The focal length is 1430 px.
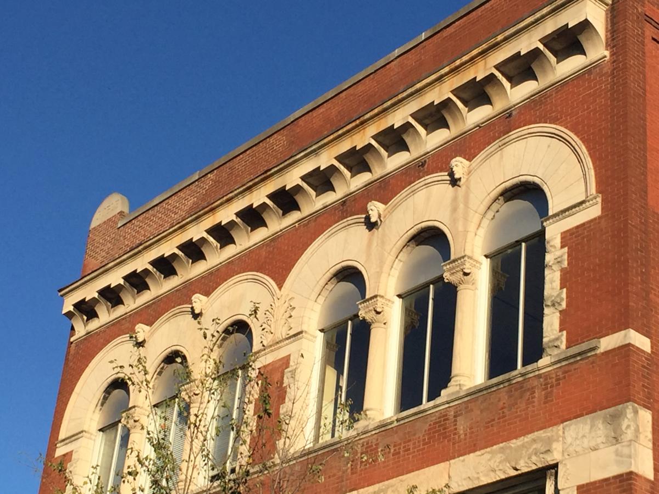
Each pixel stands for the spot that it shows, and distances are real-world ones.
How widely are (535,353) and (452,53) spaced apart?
19.4 ft

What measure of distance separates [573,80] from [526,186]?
164 cm

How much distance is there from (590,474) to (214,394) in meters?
5.81

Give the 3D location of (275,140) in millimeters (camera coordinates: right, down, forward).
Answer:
(-987, -1944, 26140)

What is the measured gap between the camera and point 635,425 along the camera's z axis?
16.9 m

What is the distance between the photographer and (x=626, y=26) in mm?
19907

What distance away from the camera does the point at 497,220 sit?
811 inches

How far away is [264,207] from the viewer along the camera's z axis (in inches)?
978

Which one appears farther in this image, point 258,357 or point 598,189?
point 258,357

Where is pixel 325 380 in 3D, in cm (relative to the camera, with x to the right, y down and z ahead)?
(-7, 213, 2272)

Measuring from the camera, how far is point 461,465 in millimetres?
18735

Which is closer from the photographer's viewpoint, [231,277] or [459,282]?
[459,282]

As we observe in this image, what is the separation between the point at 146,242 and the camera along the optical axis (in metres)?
27.0

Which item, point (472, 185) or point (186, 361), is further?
point (186, 361)

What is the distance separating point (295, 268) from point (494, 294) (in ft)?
15.3

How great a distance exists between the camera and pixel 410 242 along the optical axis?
21.9 m

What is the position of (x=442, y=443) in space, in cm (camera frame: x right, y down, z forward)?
(152, 264, 1920)

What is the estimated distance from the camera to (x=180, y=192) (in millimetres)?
28203

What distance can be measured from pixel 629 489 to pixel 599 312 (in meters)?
2.56

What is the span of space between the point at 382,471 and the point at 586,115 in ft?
18.8

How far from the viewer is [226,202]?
2550cm
